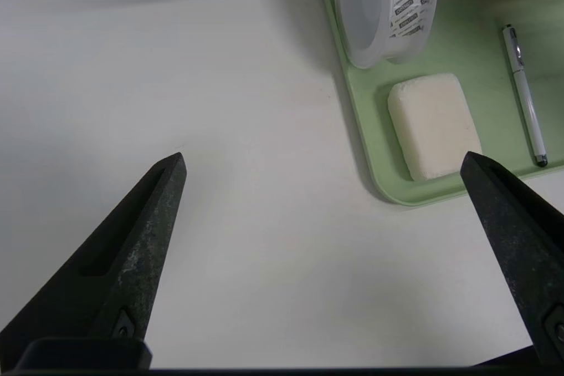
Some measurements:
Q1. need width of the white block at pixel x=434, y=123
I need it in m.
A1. Around 0.064 m.

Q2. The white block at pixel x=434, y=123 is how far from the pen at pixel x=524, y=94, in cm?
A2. Around 11.3 cm.

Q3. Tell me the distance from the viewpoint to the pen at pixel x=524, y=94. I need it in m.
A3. Around 0.333 m.

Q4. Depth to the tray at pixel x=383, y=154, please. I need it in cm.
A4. Around 31.3 cm.

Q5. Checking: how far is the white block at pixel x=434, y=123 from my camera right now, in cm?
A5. Around 29.4 cm.

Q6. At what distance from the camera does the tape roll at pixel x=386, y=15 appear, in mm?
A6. Around 238 mm.

